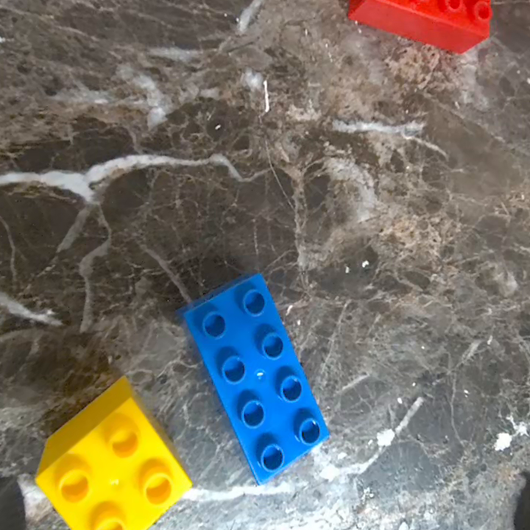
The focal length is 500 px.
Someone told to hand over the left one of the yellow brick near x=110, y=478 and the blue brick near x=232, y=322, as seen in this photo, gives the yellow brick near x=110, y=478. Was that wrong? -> no
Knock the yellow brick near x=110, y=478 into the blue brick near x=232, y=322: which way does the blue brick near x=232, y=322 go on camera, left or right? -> right
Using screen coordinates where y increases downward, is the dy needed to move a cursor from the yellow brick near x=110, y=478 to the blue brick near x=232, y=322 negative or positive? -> negative
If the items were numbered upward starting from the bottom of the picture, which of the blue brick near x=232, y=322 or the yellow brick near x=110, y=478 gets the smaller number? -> the yellow brick
